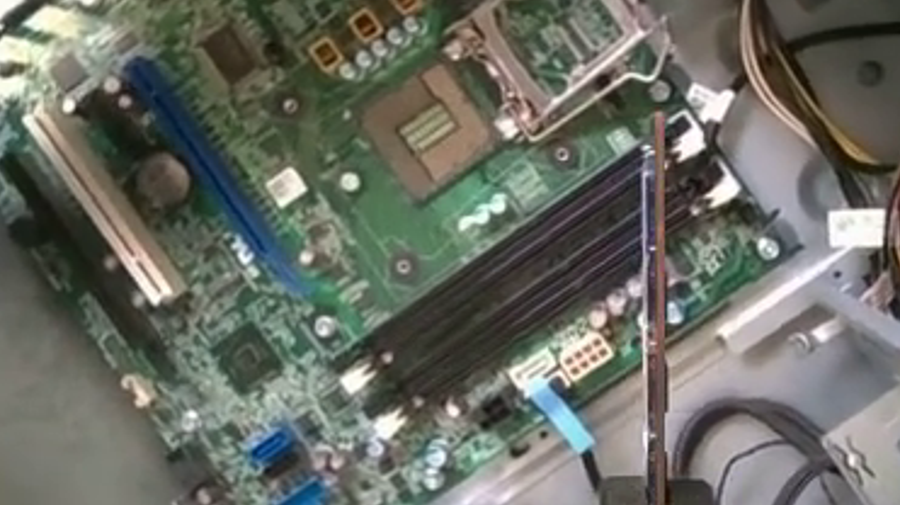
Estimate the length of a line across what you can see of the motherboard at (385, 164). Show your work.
Real size ≈ 24.7 cm
Opposite edges: (101, 348), (637, 2)
Size in pixels = √((637 - 101)² + (348 - 2)²) = 638 px
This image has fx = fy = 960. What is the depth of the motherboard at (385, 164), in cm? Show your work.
Distance from the camera = focal length · real size / size in pixels = 960 · 24.7 / 638 = 37.2 cm
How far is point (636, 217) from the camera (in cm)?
35.9
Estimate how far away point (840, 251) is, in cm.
37.0
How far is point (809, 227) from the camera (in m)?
0.371
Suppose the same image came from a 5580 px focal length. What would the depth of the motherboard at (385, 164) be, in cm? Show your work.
Distance from the camera = focal length · real size / size in pixels = 5580 · 24.7 / 638 = 216.0 cm
